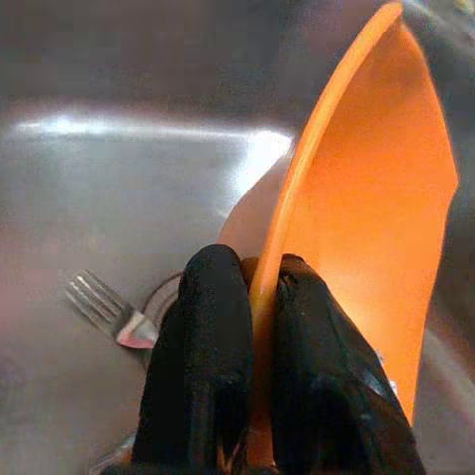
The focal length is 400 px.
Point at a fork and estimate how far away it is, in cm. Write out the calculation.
Location: (107, 311)
Edge pixels: (99, 328), (123, 299)
Apparent size = sqrt((123 - 99)^2 + (328 - 299)^2) = 38 px
Actual size: about 2.1 cm
Depth = focal length * actual size / apparent size = 400 * 2.1 / 38 = 22.1 cm
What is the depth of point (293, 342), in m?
0.066
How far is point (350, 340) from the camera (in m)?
0.065
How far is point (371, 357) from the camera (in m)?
0.065
